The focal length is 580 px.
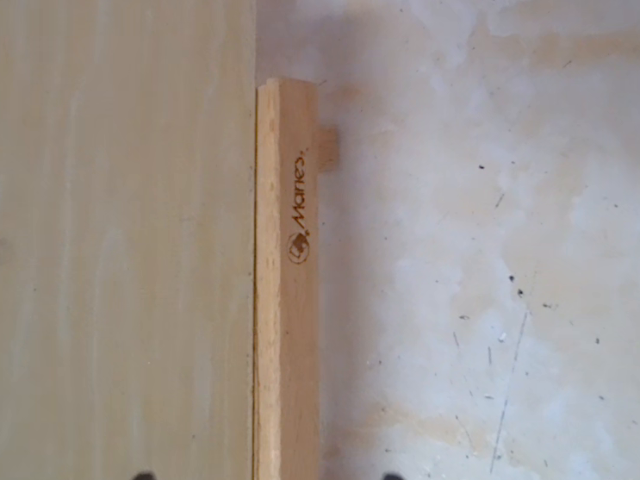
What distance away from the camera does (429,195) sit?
240mm

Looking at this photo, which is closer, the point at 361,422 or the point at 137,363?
the point at 137,363

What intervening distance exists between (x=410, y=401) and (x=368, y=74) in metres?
0.127

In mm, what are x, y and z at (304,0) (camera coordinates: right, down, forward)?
(-8, -104, 261)

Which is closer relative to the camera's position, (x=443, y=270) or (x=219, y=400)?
(x=219, y=400)

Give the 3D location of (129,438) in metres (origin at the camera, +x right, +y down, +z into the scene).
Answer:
(-0.061, 0.058, 0.182)

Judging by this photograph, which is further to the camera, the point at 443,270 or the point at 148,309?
the point at 443,270

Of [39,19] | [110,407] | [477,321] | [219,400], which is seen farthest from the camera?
[477,321]

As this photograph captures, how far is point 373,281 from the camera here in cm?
25.0

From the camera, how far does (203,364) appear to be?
0.648ft

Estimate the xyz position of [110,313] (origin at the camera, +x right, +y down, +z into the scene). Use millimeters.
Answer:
(-65, 21, 175)

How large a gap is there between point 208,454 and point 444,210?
4.86 inches

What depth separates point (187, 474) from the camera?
197mm

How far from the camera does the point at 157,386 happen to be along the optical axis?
7.36 inches

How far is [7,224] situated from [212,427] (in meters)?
0.094

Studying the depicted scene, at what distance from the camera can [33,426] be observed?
0.163 m

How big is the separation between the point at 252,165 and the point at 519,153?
101 mm

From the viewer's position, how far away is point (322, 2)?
0.257 m

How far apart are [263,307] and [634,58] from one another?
153 mm

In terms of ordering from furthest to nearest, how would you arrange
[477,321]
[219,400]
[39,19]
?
1. [477,321]
2. [219,400]
3. [39,19]

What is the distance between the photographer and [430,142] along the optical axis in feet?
0.786

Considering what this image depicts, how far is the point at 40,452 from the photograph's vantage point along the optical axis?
16.5 cm

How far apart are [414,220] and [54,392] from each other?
5.80 inches
